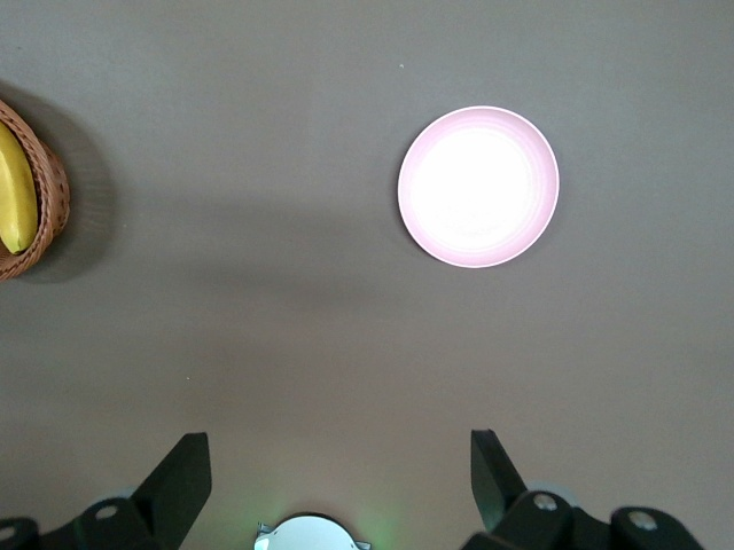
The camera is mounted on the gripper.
Operator: The pink plate less wide than 160 mm? (Y/N)
Robot: N
Operator: What's the camera depth reading for the oval wicker basket in millimeters? No need to be exact. Just the number.
Robot: 530
Operator: what is distance of the pink plate to the camera
Give it in millimeters. No need to be exact. Just the number.
Robot: 563
